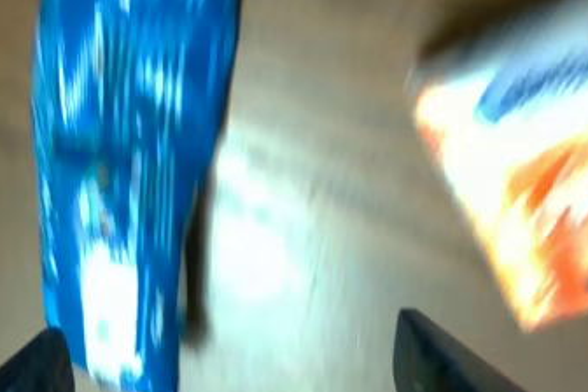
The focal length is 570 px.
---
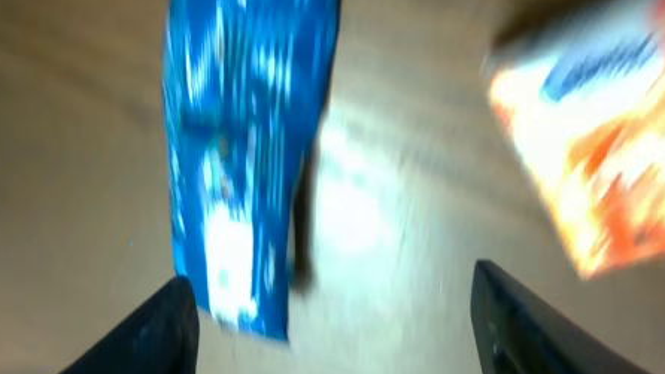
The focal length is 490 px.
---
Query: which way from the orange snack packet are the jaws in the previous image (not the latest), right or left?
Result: left
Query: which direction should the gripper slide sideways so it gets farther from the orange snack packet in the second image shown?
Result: left
